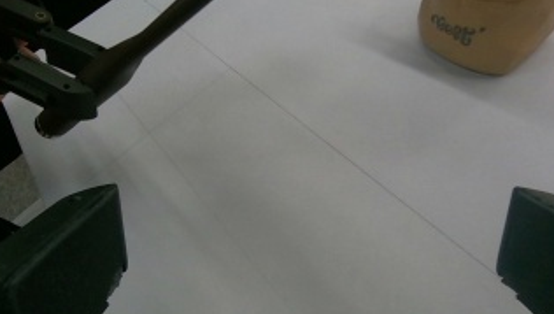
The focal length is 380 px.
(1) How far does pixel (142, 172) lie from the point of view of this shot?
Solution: 31.0 cm.
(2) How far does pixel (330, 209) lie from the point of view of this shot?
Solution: 24.0 cm.
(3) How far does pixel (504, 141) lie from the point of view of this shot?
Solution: 23.0 cm.
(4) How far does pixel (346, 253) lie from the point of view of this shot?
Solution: 22.1 cm.
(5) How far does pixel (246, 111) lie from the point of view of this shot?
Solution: 31.3 cm.
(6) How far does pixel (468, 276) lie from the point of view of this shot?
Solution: 19.5 cm.
